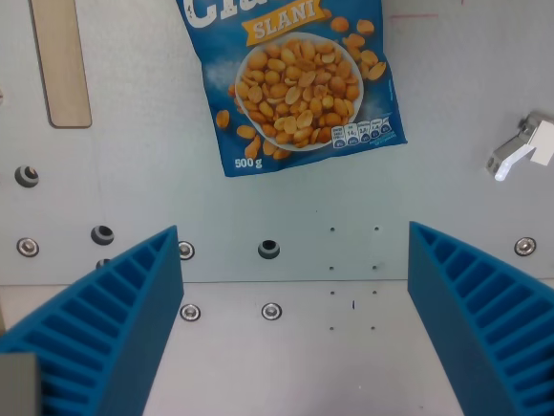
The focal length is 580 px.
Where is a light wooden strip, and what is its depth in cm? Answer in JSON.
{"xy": [58, 42], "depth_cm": 41.2}
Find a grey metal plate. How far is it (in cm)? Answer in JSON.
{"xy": [295, 238], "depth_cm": 48.0}
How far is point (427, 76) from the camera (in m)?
0.425
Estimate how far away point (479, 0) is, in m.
0.403
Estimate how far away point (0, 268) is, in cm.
48.8
